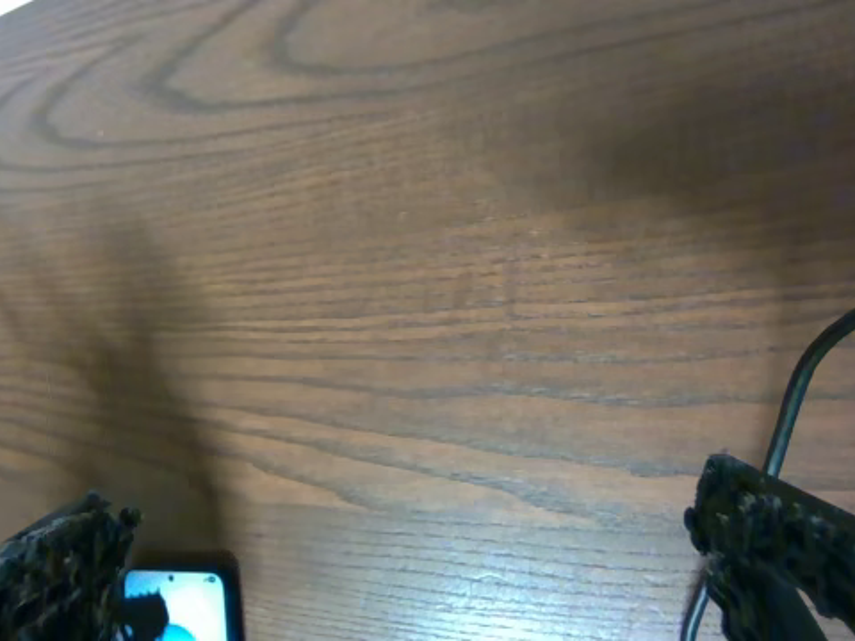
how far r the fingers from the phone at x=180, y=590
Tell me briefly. 9.9in, roughly.
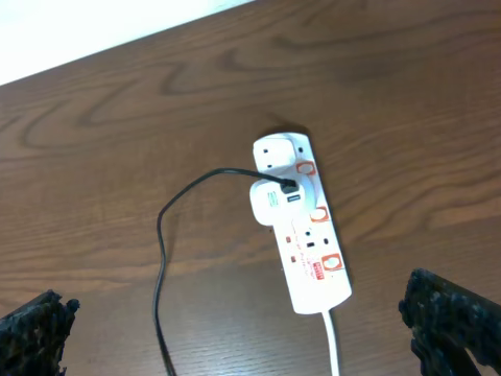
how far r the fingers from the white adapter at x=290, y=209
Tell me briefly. 10.8in, roughly.
